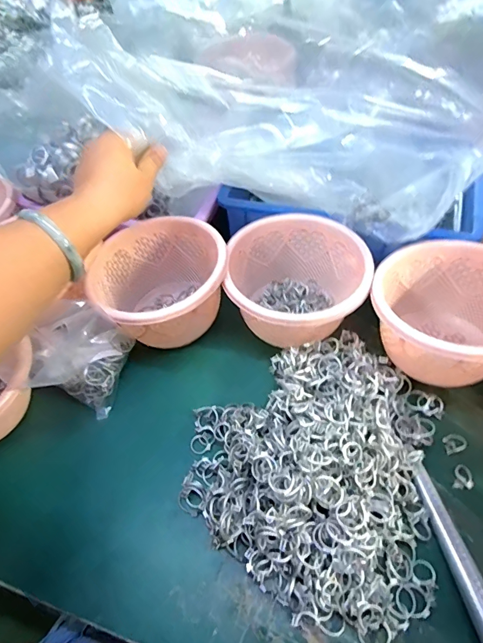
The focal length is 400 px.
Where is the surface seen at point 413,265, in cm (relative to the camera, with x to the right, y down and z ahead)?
(17.9, -5.6, 43.4)

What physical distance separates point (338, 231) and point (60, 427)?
357 millimetres

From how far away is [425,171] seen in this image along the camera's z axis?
426mm

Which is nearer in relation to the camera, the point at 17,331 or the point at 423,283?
the point at 17,331

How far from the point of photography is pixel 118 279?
1.555 feet

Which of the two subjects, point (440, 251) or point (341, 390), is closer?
point (341, 390)

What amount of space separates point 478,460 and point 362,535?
0.483 ft

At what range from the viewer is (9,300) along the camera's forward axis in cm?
28.8

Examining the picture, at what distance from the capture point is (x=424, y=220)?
0.421m

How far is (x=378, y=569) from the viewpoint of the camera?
30.3 cm

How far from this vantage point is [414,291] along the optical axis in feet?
1.509

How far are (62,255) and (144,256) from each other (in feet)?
0.527

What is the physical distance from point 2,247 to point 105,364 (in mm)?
158

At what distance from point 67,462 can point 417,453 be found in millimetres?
329

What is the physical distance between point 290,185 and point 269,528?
336 millimetres

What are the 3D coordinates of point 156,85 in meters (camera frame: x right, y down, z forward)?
(-0.084, -0.228, 0.413)

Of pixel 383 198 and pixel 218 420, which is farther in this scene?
pixel 383 198

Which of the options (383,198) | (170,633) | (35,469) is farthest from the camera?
(383,198)

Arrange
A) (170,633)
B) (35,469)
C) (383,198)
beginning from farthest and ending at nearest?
(383,198), (35,469), (170,633)

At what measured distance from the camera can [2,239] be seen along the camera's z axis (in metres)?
0.294

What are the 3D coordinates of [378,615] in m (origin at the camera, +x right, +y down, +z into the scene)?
(0.102, 0.219, 0.282)

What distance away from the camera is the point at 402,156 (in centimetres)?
43.3

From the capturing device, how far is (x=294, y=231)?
18.38 inches
